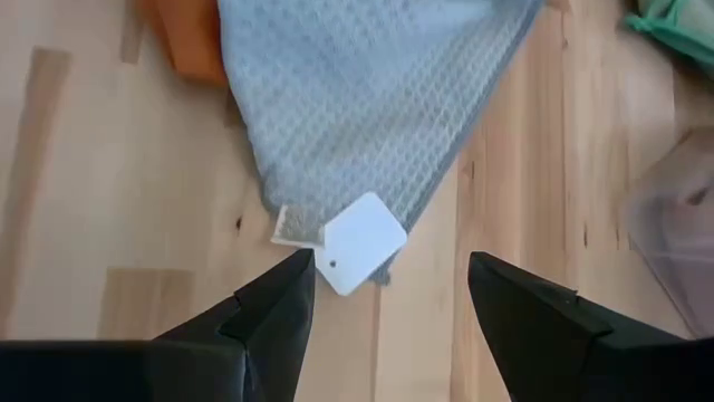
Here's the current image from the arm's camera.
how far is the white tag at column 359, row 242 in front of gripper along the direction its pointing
8.1 cm along the approach axis.
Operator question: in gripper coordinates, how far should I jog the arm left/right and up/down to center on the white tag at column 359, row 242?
It's 1.1 cm to the left and 3.4 cm down.
